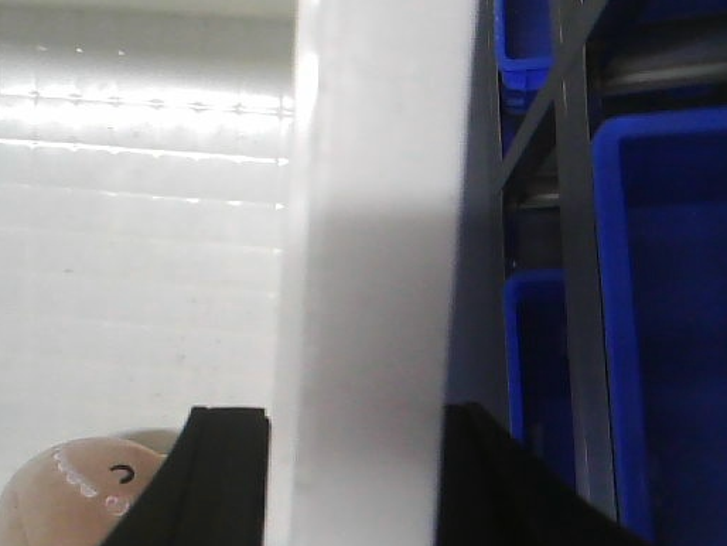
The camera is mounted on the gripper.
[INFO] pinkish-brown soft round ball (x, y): (64, 504)
